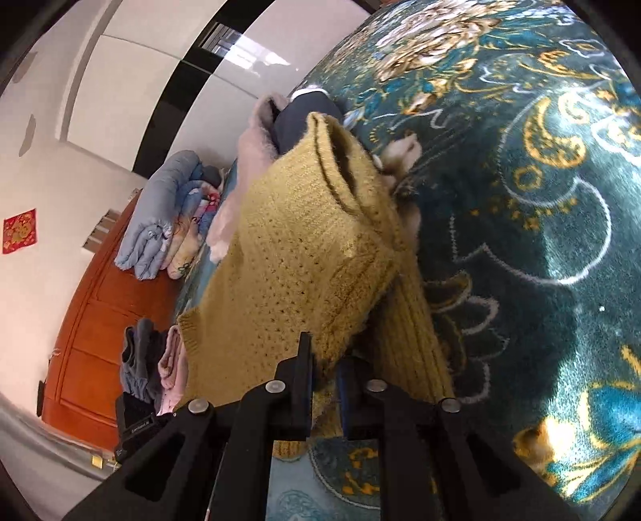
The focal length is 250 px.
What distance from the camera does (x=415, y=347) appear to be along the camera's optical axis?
3.75 inches

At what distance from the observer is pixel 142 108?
1.19 metres

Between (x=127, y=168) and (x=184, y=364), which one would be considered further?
(x=127, y=168)

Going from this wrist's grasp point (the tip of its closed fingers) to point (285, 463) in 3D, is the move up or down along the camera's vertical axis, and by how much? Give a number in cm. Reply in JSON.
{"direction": "down", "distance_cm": 11.3}

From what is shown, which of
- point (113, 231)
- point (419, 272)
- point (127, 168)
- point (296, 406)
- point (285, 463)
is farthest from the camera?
point (127, 168)

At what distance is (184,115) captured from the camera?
4.466 feet

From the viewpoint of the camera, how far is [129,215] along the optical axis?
130.9 centimetres

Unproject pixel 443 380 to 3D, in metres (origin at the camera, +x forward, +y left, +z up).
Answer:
(0.088, -0.052, -0.044)

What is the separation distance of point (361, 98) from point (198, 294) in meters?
0.73

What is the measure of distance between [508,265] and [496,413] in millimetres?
65

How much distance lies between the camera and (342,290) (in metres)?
0.10

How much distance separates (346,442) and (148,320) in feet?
2.02

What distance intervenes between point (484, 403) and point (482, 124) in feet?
0.55

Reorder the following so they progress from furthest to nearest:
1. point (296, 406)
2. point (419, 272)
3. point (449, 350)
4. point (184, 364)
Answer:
point (184, 364), point (419, 272), point (449, 350), point (296, 406)

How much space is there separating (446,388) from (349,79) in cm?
55.4

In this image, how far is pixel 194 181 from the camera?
1.24 metres

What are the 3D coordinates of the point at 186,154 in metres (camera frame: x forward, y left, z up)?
(1.257, 0.846, 0.774)

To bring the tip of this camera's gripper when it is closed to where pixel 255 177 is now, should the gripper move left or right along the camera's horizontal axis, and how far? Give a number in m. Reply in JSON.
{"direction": "left", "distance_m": 0.092}

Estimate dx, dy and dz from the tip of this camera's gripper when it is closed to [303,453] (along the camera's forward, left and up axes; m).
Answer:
(0.017, 0.014, -0.093)

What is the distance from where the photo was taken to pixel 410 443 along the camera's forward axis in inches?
1.83

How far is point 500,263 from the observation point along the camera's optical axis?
0.09 meters

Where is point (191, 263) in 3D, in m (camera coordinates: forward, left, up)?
(1.201, 0.696, 0.067)

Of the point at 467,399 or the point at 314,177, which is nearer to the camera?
the point at 467,399

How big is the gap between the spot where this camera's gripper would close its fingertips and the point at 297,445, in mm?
94

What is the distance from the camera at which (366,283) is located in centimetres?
9.6

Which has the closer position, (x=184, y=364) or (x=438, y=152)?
(x=438, y=152)

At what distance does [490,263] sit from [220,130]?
6.488 feet
